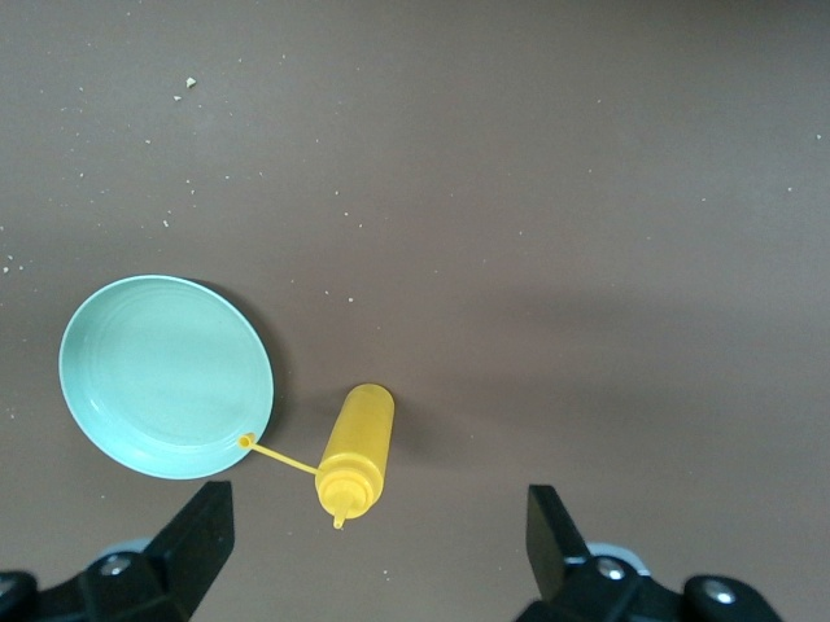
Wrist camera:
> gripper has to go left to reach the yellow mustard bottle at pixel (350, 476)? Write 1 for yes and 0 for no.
1
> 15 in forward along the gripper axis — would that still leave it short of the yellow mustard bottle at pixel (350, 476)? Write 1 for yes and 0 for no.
0
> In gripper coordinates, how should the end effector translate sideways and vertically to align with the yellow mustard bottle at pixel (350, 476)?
left 1.3 in and down 2.8 in
